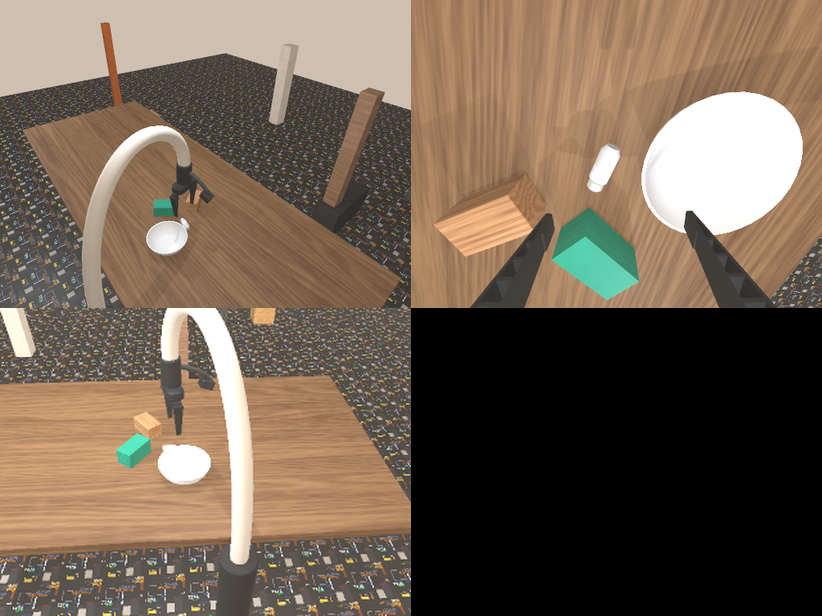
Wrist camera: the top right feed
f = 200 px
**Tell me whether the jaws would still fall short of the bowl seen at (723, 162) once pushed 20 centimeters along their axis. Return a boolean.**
False

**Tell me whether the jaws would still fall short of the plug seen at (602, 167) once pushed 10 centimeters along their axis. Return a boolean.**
False

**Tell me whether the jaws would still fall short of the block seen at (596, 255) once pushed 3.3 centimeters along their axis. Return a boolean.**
True

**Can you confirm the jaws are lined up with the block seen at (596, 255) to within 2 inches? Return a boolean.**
False

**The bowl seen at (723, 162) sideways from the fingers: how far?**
Right 12.0 centimeters.

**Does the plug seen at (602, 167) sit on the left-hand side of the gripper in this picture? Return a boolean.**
True

